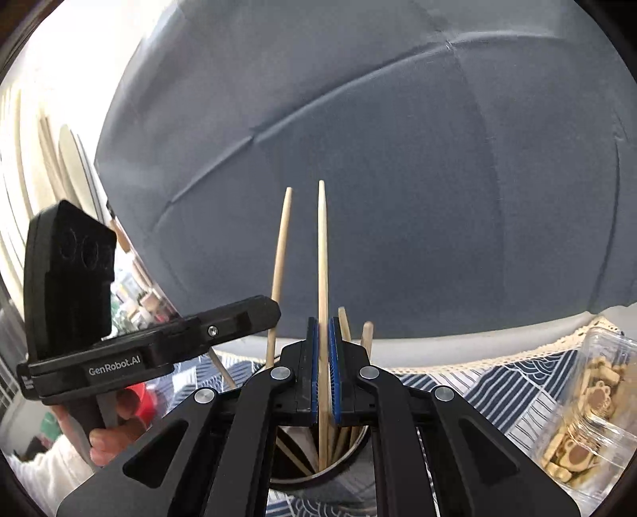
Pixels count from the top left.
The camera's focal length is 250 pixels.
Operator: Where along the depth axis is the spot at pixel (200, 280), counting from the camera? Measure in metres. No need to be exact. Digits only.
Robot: 0.45
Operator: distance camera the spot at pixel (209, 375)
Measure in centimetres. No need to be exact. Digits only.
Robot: 44
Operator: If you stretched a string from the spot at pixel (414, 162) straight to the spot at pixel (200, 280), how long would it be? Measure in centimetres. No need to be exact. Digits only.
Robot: 43
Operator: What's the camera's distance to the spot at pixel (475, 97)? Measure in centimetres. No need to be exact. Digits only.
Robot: 13
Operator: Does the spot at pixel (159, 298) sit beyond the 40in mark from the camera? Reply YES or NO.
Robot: NO.
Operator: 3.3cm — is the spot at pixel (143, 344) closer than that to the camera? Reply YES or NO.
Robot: NO.
